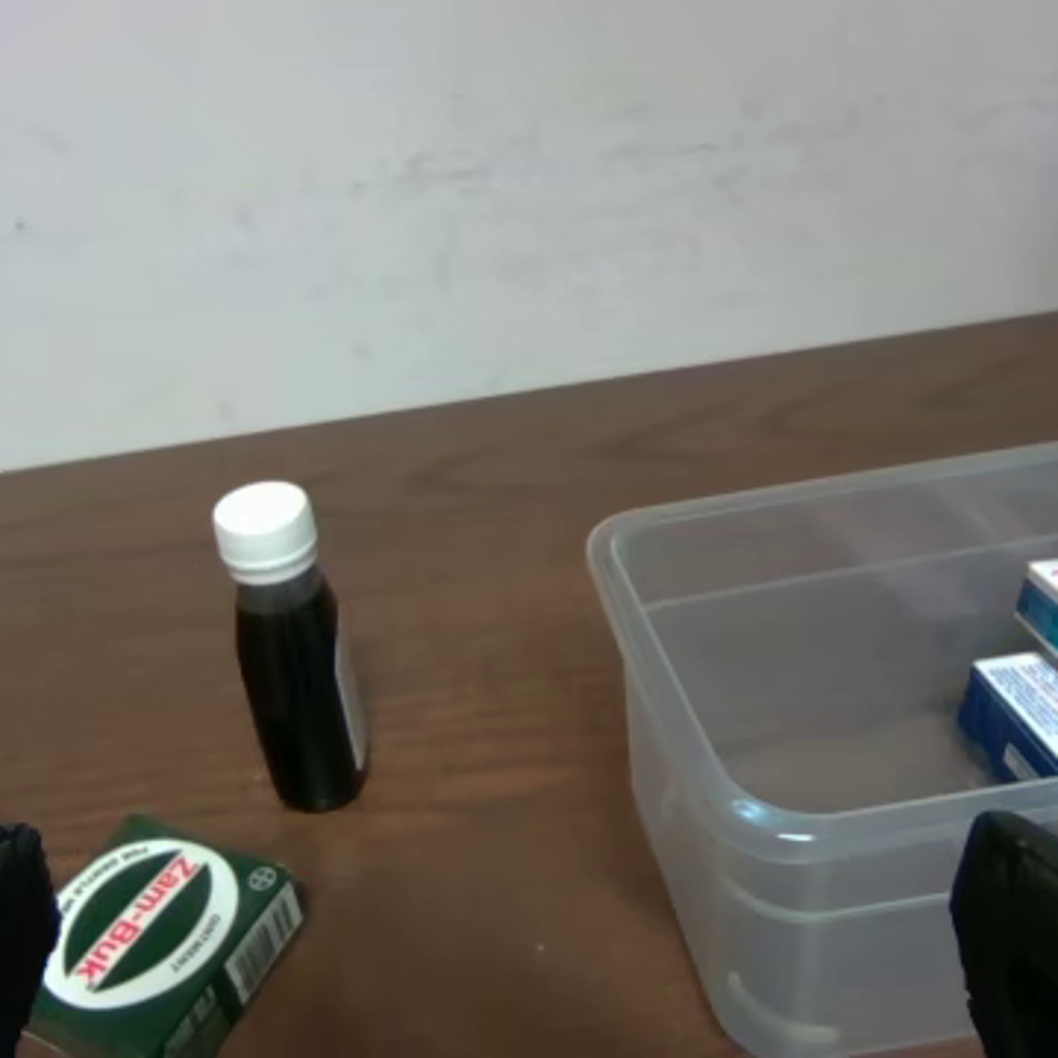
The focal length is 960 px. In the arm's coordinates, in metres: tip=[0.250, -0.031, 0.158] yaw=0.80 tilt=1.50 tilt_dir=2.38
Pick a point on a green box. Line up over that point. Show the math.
Green box: pixel (183, 915)
Going straight down, the gripper lands: below the image
Offset right in the image ≈ -0.095 m
Offset up in the image ≈ 0.112 m
Image right, in the arm's axes = (cos(yaw), sin(yaw)) = (cos(0.80), sin(0.80)) = (0.697, 0.717)
Image up, in the arm's axes = (-sin(yaw), cos(yaw)) = (-0.717, 0.697)
Move = offset right × image right + offset up × image up = -0.095 × (0.697, 0.717) + 0.112 × (-0.717, 0.697) = (-0.147, 0.010) m
Target = tip + move = (0.250, -0.031) + (-0.147, 0.010) = (0.103, -0.021) m
Length of the move = √((-0.147)² + 0.010²) = 0.147 m
Lined up already (within 0.02 m)? 0.147 ≥ 0.02, so no
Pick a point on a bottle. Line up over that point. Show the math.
Bottle: pixel (292, 650)
Going straight down, the gripper lands: below the image
Offset right in the image ≈ -0.067 m
Offset up in the image ≈ 0.174 m
Image right, in the arm's axes = (cos(yaw), sin(yaw)) = (cos(0.80), sin(0.80)) = (0.697, 0.717)
Image up, in the arm's axes = (-sin(yaw), cos(yaw)) = (-0.717, 0.697)
Move = offset right × image right + offset up × image up = -0.067 × (0.697, 0.717) + 0.174 × (-0.717, 0.697) = (-0.171, 0.073) m
Target = tip + move = (0.250, -0.031) + (-0.171, 0.073) = (0.079, 0.042) m
Length of the move = √((-0.171)² + 0.073²) = 0.186 m
Lined up already (within 0.02 m)? 0.186 ≥ 0.02, so no
